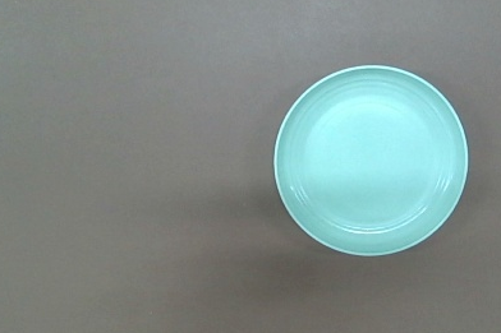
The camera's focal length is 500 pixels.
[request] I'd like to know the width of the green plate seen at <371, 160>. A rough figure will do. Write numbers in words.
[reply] nineteen centimetres
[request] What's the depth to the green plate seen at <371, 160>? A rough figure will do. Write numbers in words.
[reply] fifty-two centimetres
